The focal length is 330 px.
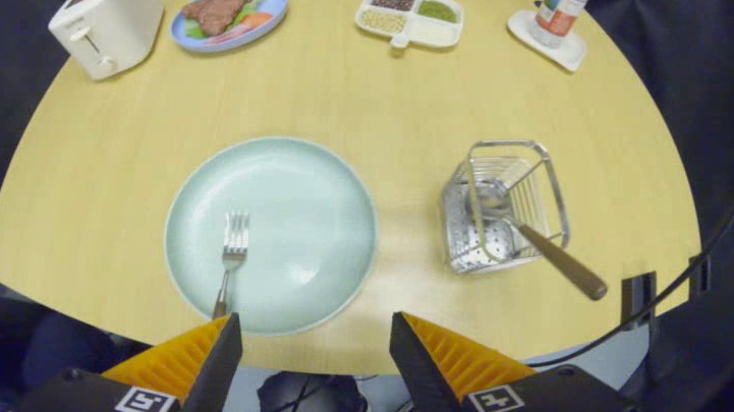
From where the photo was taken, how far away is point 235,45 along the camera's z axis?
0.38m

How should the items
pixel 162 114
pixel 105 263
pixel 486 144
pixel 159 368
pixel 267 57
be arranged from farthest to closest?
pixel 267 57 → pixel 162 114 → pixel 105 263 → pixel 486 144 → pixel 159 368

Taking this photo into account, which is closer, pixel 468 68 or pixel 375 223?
pixel 375 223

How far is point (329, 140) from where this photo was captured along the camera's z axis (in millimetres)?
348

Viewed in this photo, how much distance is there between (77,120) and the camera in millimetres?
342

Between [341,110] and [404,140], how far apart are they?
8.4cm

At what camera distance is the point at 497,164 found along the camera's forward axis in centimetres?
28.2

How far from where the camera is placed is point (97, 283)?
271 mm

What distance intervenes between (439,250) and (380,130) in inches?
6.34

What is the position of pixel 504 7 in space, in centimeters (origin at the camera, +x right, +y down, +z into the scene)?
(27.6, -40.9, 46.2)

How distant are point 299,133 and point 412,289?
0.22 meters

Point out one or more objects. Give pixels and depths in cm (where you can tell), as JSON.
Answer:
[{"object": "white toaster", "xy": [108, 18], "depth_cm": 26.4}, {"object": "table", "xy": [120, 142], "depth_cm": 33.4}, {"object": "white divided dish", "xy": [410, 16], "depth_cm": 41.4}, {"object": "pale green plate", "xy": [314, 203], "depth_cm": 31.2}, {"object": "water bottle", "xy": [564, 0]}, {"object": "spoon", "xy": [538, 244]}]

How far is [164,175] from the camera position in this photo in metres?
0.32

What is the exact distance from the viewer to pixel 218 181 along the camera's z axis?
307mm

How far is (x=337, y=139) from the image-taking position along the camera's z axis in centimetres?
34.9

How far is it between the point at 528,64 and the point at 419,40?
174mm

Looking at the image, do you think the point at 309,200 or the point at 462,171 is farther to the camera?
the point at 309,200

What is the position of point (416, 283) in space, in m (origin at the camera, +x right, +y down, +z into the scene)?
(0.048, 0.083, 0.300)
